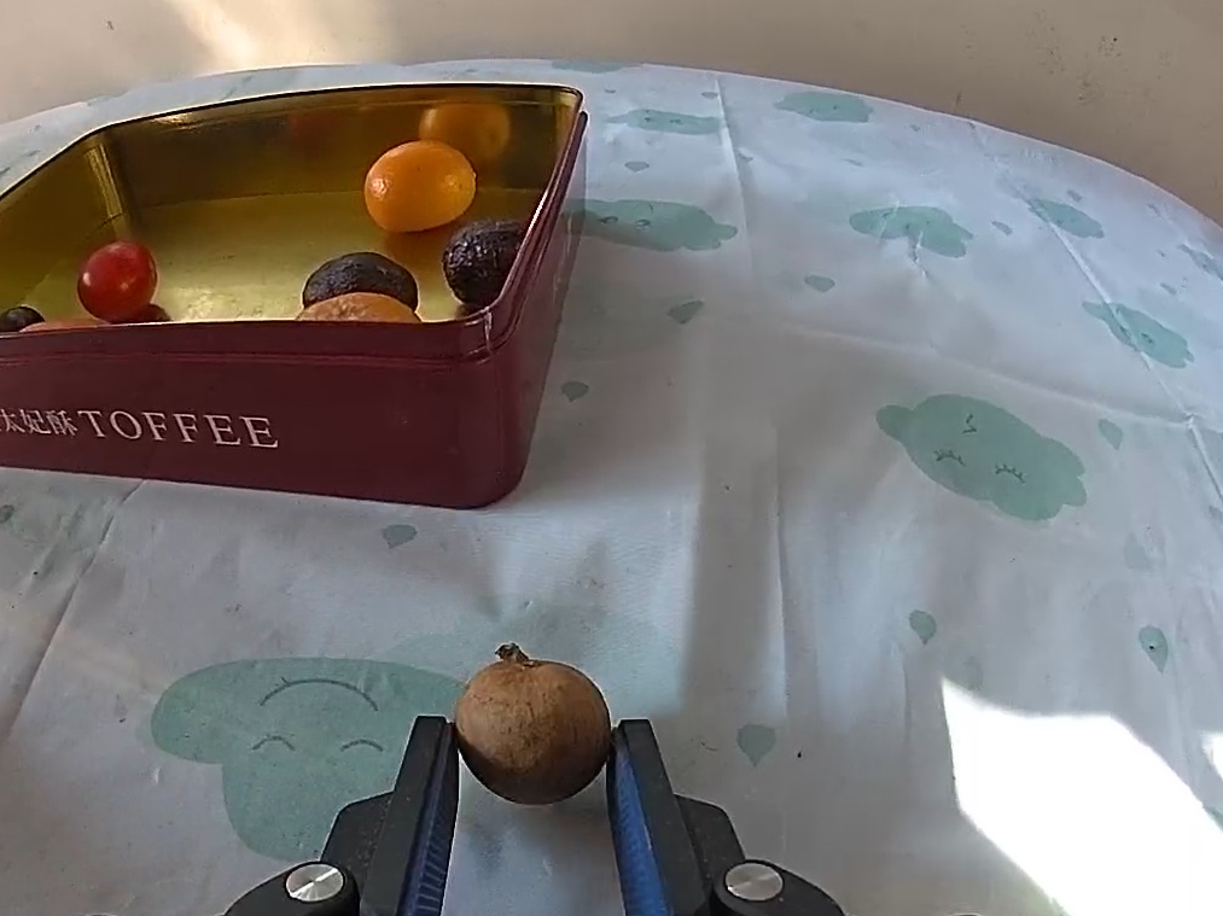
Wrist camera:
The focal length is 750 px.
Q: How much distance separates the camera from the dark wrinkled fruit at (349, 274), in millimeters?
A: 190 mm
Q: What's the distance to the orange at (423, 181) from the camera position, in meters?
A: 0.24 m
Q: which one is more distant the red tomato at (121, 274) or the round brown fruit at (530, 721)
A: the red tomato
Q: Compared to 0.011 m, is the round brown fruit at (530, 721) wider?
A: yes
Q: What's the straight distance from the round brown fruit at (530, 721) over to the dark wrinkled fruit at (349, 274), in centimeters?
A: 14 cm
